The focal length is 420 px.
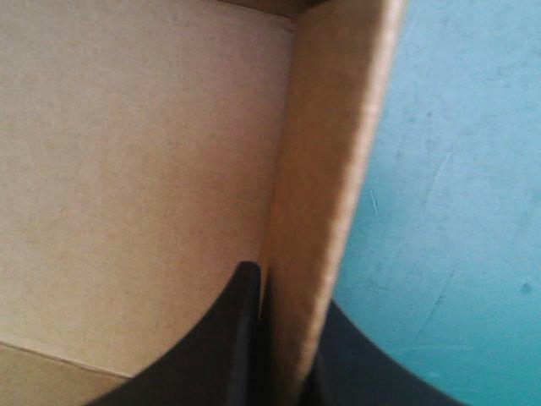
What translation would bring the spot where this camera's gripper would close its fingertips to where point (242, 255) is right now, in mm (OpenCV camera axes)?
(-13, 0, 61)

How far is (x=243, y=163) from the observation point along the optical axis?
0.575 ft

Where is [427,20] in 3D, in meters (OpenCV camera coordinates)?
(0.062, -0.064, 0.166)

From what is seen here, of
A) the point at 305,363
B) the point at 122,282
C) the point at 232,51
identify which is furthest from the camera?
the point at 122,282

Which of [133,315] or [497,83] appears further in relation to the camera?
[133,315]

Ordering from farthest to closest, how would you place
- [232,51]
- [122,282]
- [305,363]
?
[122,282]
[232,51]
[305,363]

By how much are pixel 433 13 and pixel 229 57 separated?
0.08 m

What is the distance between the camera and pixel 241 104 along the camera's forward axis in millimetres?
171

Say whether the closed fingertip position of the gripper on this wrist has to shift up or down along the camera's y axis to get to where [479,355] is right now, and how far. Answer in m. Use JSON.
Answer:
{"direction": "down", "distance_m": 0.045}

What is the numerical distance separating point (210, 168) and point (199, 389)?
0.12 metres

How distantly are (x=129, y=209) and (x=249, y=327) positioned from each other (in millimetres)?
114

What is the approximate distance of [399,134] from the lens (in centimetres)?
17.4

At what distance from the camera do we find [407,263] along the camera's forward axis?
7.24 inches

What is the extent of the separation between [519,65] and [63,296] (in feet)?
0.72

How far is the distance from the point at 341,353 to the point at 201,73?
0.419 ft

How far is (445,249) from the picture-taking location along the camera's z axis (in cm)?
18.1

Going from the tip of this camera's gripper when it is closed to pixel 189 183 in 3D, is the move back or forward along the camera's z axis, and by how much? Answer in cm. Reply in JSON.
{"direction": "forward", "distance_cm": 5.7}

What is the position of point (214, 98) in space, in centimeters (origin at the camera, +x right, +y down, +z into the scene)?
(-2.3, -3.5, 17.2)

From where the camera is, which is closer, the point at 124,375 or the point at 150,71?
the point at 150,71

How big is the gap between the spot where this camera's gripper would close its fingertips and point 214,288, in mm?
72

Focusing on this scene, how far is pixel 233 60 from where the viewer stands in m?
0.17

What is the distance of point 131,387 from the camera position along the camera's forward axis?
0.06 m

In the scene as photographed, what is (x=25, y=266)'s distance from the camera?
19.3cm

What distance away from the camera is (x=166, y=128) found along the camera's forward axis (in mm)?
176

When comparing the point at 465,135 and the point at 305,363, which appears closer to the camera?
the point at 305,363

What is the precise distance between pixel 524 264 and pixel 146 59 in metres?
0.18

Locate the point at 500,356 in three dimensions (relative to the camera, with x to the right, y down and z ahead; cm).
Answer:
(10.3, 7.7, 18.8)
